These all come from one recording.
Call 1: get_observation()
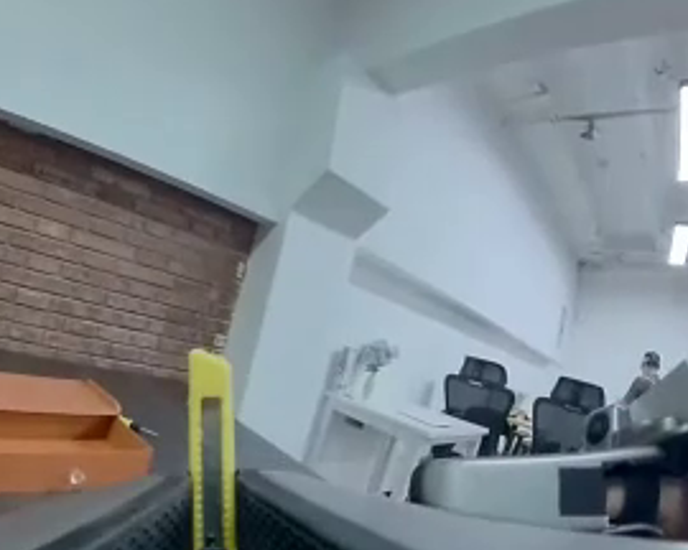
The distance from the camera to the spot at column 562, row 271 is 16.7 feet.
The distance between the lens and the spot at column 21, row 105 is 2.5 feet.
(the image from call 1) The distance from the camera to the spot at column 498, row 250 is 10.8 feet.
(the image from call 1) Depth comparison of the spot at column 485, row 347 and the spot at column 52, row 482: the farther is the spot at column 485, row 347.
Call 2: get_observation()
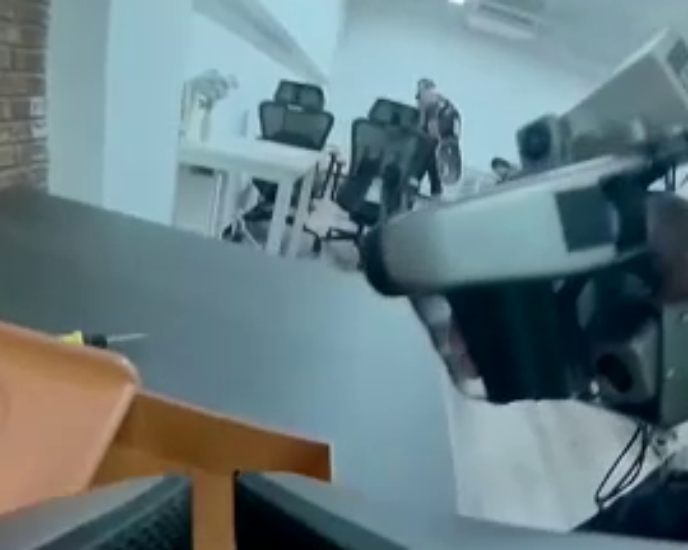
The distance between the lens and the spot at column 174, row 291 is 1.3 feet.
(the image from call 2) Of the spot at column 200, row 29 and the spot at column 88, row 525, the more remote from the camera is the spot at column 200, row 29.
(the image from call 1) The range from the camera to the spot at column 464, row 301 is 9.3 feet.
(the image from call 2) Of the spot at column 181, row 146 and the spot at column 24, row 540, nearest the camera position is the spot at column 24, row 540.
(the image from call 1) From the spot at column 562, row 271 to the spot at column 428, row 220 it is 11.7 feet.
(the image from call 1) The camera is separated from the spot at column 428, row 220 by 7.9 feet.
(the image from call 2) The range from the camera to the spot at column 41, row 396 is 0.5 feet.
